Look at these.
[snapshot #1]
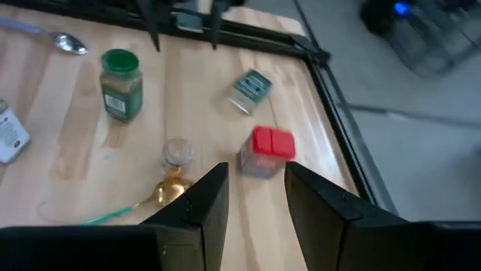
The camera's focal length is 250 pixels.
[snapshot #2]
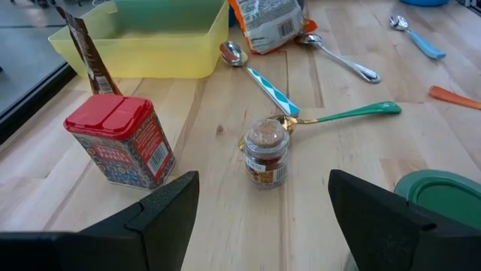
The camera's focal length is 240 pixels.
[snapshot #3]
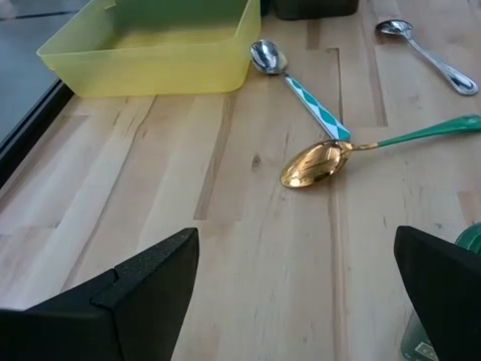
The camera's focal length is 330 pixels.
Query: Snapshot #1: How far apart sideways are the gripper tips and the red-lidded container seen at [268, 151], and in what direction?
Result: 1.1 inches right
